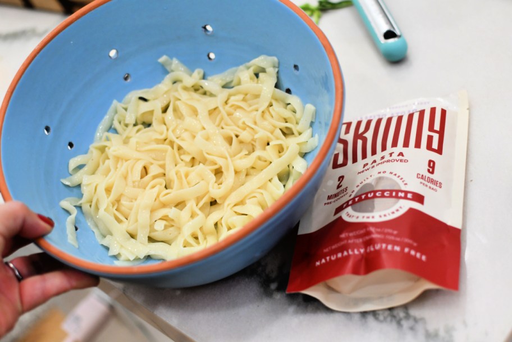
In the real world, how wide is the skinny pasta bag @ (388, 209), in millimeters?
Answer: 118
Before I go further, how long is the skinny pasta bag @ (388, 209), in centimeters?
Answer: 19.5
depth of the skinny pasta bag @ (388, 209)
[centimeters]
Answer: 52.4
